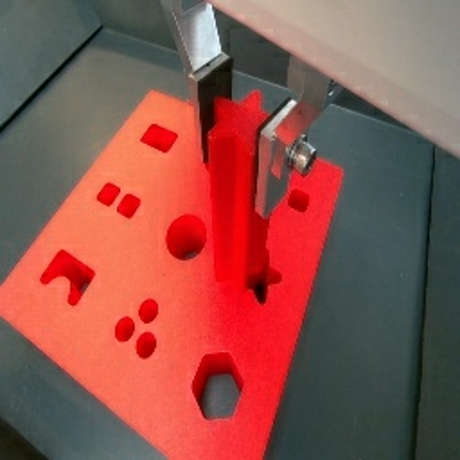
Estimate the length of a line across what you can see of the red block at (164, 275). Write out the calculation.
True size ≈ 22.5 cm
Edge pixels: (47, 225), (296, 331)
Apparent size = √((296 - 47)² + (331 - 225)²) = 271 px
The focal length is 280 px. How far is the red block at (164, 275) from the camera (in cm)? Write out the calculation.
Distance = focal length × true size / apparent size = 280 × 22.5 / 271 = 23.2 cm
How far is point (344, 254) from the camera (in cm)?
28.5
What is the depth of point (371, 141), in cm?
35.1
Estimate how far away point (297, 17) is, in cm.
7.3
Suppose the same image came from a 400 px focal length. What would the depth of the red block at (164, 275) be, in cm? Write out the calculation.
Distance = focal length × true size / apparent size = 400 × 22.5 / 271 = 33.2 cm
